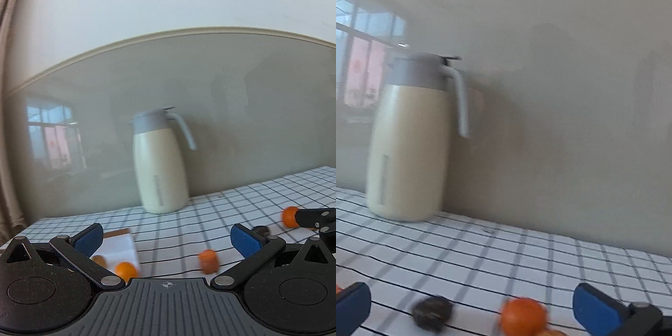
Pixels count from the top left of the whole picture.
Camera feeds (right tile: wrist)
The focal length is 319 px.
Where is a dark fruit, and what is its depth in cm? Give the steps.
Location: (432, 312)
Edges: (411, 308), (452, 317)
Size in the image = √((452 - 411)² + (317 - 308)²) = 42 px
Real size ≈ 3.6 cm
Depth = focal length · real size / size in the image = 319 · 3.6 / 42 = 27.3 cm
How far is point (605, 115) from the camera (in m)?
0.501
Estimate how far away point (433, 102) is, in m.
0.467
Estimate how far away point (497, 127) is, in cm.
54.9
